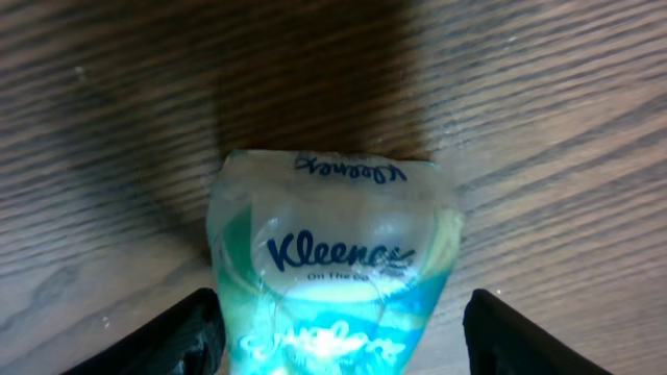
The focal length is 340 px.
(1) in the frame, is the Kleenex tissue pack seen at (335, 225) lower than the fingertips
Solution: no
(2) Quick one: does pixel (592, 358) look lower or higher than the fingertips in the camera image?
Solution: lower
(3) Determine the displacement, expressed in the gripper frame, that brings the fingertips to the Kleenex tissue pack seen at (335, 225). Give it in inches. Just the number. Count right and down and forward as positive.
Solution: 0.0, -1.4, -0.4
